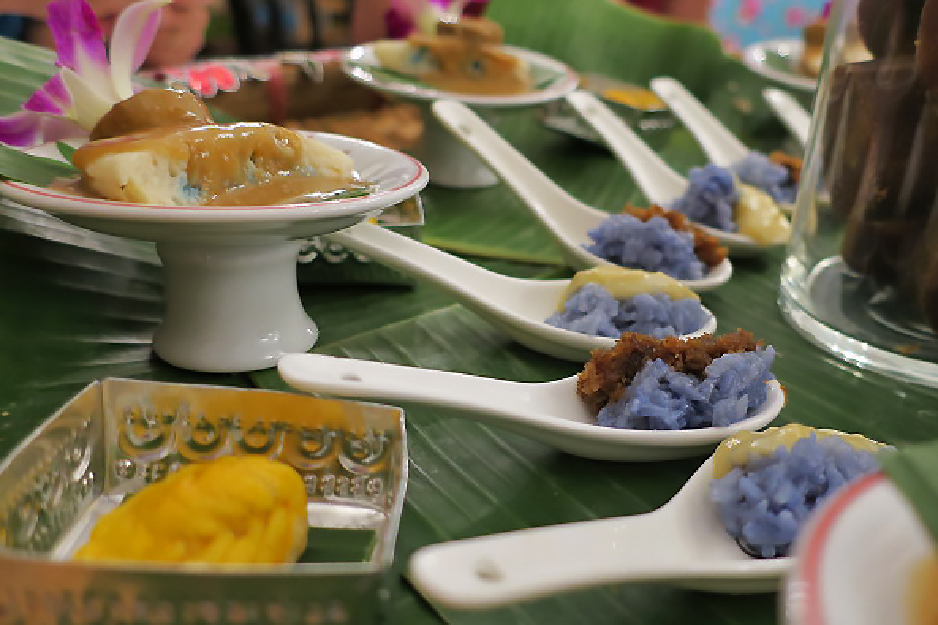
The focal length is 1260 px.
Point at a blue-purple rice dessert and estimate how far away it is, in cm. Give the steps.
Location: (677, 382)
Endpoints: (578, 390), (771, 374)
Size in pixels = √((771 - 578)² + (390 - 374)²) = 194 px
Physical size ≈ 5.1 cm
Depth = focal length · physical size / size in pixels = 1260 · 5.1 / 194 = 33.1 cm
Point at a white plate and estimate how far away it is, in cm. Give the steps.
Location: (399, 86)
Endpoints: (345, 70), (576, 86)
Size in pixels = √((576 - 345)² + (86 - 70)²) = 232 px
Physical size ≈ 11.3 cm
Depth = focal length · physical size / size in pixels = 1260 · 11.3 / 232 = 61.4 cm
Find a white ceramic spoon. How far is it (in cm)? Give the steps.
Location: (514, 407)
Endpoints: (277, 364), (771, 421)
Size in pixels = √((771 - 277)² + (421 - 364)²) = 497 px
Physical size ≈ 12.5 cm
Depth = focal length · physical size / size in pixels = 1260 · 12.5 / 497 = 31.7 cm
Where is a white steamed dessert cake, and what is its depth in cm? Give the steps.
Location: (203, 159)
Endpoints: (83, 146), (364, 184)
Size in pixels = √((364 - 83)² + (184 - 146)²) = 284 px
Physical size ≈ 7.8 cm
Depth = focal length · physical size / size in pixels = 1260 · 7.8 / 284 = 34.6 cm
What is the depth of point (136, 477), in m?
0.30
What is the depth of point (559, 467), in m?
0.33
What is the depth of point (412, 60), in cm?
62.7
